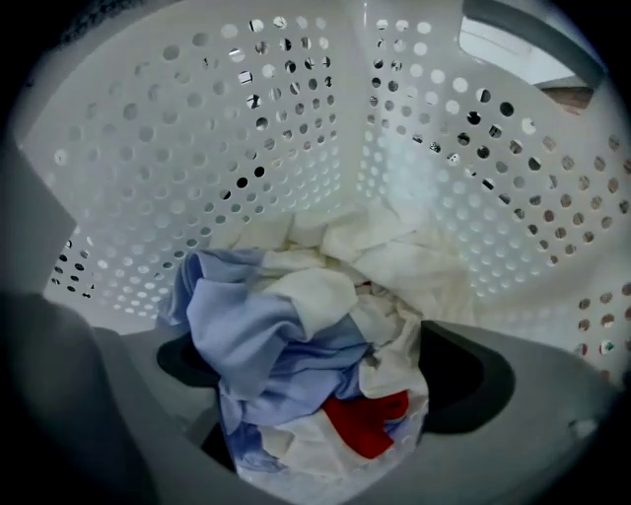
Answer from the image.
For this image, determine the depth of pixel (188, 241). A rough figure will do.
4 inches.
